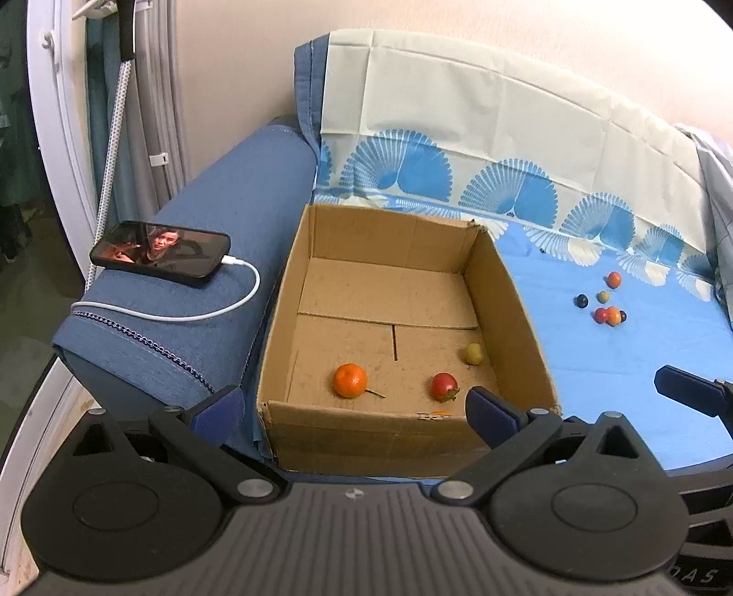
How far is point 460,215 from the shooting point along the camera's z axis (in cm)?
74.0

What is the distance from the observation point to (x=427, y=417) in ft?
0.86

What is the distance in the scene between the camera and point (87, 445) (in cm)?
6.6

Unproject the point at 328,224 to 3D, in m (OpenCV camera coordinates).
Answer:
(-0.047, -0.128, 0.516)

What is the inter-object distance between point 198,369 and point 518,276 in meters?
0.60

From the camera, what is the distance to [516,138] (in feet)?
2.20

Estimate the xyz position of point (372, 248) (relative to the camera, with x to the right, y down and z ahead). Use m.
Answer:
(0.023, -0.094, 0.546)

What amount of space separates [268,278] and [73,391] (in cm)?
88.2

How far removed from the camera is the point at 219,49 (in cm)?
71.0

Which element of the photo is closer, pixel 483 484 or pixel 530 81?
pixel 483 484

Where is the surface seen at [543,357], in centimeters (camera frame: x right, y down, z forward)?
(19.5, 5.3, 32.0)

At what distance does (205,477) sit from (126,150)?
88.3 centimetres

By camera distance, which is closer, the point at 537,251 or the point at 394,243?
the point at 394,243

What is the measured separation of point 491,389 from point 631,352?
380mm

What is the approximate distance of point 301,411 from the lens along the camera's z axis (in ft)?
0.85

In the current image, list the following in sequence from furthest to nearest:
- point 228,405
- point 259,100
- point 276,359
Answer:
point 259,100 → point 276,359 → point 228,405

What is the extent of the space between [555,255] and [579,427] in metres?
0.76

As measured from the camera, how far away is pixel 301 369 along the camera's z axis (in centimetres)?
40.1

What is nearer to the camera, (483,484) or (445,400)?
(483,484)

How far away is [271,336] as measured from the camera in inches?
12.01

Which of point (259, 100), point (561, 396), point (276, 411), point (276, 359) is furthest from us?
point (259, 100)

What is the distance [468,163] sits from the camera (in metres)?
0.72

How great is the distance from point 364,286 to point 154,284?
0.31 m
